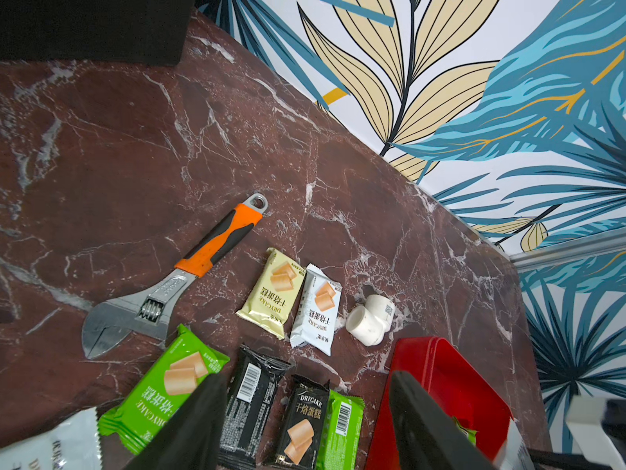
find the forward offset of the black packet at column 309, row 400 from the fingertips along the gripper's pointing direction
I need it in meters. Format: JSON
=> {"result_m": 0.098}
Robot, how far up or down in your own frame do you need to shift to line up with the black packet at column 309, row 400? I need it in meters. Format: JSON Count up as positive.
=> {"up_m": -0.164}
Tell me the sideways distance I'd have to cover to line up with the green packet at column 189, row 359. I need it in meters. Format: JSON Count left as positive.
=> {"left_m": 0.097}
how far left or right do the fingers have to go to be in line with the black packet at column 309, row 400
I need it in meters. Format: JSON Use signs: + is left.
=> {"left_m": -0.002}
